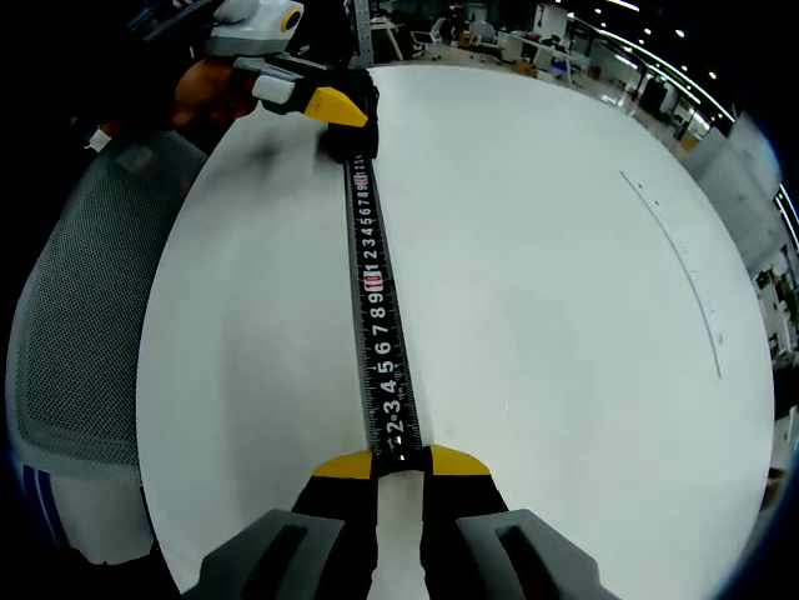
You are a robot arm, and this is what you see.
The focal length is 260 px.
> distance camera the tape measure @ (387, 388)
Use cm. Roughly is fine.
12
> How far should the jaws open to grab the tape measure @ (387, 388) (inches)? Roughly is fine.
1
